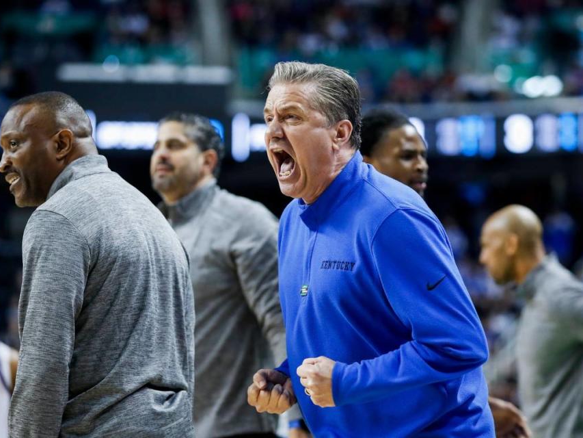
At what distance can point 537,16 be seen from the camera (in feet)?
57.1

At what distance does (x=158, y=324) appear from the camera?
7.85 ft

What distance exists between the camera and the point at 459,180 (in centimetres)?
1753

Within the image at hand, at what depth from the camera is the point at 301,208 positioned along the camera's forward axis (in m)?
2.52

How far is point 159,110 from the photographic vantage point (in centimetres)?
1363

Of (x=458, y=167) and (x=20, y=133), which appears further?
(x=458, y=167)

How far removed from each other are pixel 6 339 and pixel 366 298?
10.9m

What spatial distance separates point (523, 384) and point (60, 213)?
2.81 metres

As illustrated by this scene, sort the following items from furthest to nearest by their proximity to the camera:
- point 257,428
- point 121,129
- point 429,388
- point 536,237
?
point 121,129
point 536,237
point 257,428
point 429,388

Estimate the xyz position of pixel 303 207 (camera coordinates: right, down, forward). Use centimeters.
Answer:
(3, -3, 251)

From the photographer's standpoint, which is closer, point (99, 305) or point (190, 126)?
point (99, 305)

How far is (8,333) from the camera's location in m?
12.4

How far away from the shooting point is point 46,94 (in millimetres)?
2551

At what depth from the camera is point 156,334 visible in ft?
7.81

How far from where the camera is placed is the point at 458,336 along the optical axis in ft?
6.74

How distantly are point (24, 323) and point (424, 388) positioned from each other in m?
1.00

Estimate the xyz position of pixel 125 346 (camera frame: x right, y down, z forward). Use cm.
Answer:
(-43, 33, 231)

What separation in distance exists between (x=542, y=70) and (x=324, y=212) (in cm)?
1434

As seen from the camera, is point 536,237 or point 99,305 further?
point 536,237

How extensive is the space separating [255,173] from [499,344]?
7.69 m

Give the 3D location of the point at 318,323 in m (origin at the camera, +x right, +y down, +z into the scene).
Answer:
(0.07, 0.27, 2.27)

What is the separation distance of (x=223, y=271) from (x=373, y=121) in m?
0.85

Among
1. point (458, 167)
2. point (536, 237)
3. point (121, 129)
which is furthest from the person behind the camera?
point (458, 167)
